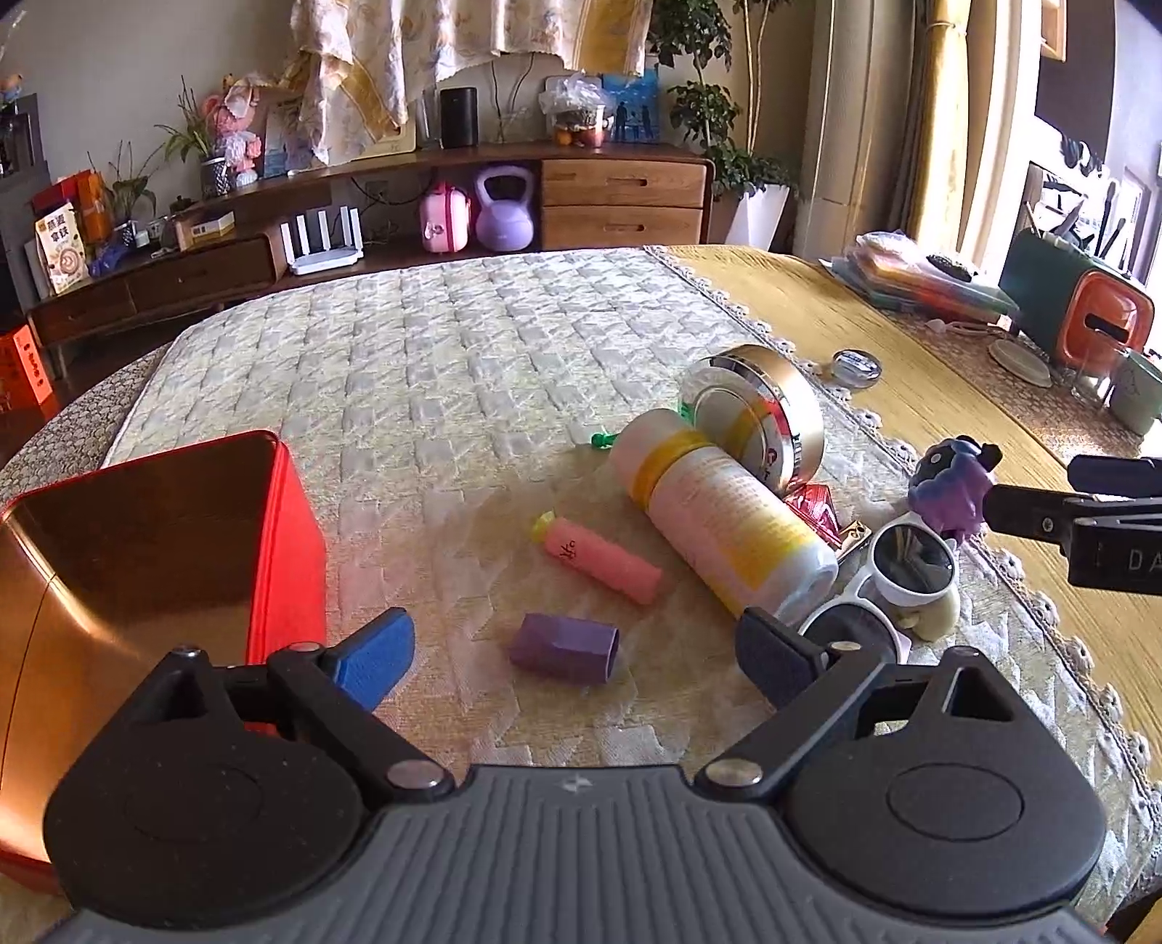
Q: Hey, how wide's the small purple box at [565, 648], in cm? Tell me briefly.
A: 2.3 cm, roughly.
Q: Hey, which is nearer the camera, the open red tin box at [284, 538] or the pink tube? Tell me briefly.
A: The open red tin box is nearer the lens.
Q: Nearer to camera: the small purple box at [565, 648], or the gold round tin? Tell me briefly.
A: The small purple box is closer.
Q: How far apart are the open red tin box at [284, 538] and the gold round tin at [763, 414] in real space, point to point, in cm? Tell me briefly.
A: Approximately 19.6 cm.
